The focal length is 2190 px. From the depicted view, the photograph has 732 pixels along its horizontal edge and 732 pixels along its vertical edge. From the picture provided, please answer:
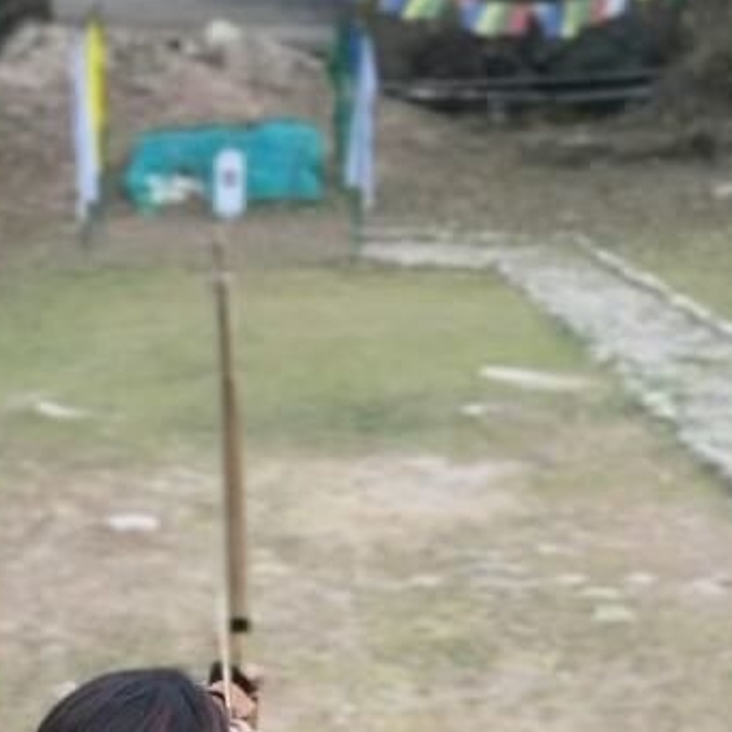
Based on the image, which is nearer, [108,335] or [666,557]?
[666,557]

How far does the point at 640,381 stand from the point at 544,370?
670mm

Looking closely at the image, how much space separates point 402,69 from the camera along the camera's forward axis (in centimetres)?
2409

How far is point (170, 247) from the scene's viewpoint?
17.2 m

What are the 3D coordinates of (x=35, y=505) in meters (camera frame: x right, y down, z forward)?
(-1.29, 0.54, 8.47)

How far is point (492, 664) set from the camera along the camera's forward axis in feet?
20.9

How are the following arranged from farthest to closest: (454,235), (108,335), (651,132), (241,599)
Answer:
(651,132)
(454,235)
(108,335)
(241,599)

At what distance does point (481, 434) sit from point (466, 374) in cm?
158

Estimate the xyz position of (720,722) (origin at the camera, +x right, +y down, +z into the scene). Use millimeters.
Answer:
(944, 949, 5829)

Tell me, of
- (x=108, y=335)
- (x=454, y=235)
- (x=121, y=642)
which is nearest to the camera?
(x=121, y=642)

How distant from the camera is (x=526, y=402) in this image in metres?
10.5

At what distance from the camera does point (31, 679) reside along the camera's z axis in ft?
20.4

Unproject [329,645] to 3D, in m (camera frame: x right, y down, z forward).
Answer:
(-0.11, 0.84, 6.59)

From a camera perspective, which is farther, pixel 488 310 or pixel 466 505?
pixel 488 310

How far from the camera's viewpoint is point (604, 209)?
18949mm

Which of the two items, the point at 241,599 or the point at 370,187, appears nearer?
the point at 241,599

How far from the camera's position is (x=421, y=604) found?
704 centimetres

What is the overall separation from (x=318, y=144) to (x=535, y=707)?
14.4m

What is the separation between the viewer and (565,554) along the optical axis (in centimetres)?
764

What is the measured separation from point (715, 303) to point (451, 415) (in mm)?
3890

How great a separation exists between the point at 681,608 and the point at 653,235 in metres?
10.9

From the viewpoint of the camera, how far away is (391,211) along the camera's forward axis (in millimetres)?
19495

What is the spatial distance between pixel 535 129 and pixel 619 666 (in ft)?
55.8
